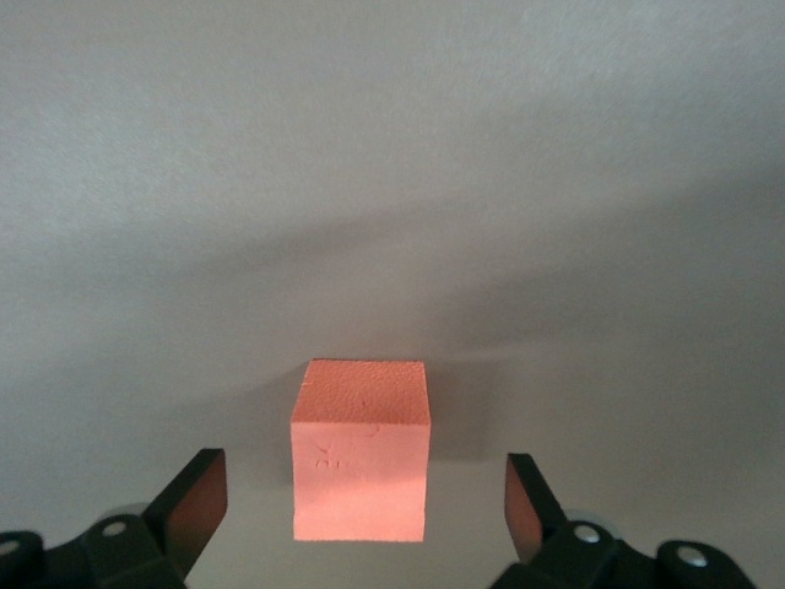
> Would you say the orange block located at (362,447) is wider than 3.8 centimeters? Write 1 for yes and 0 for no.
1
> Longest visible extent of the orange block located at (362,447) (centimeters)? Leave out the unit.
8.1
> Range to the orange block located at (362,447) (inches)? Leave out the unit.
7.5
